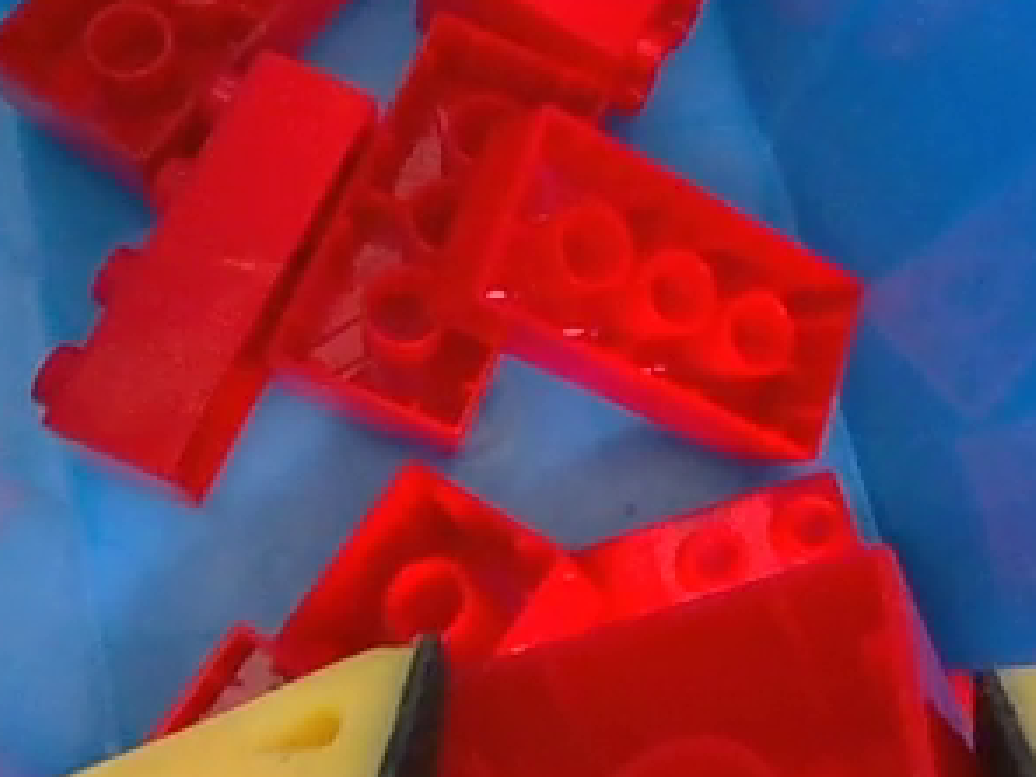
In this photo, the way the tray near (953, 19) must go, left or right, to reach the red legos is left.
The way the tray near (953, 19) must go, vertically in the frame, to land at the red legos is down.
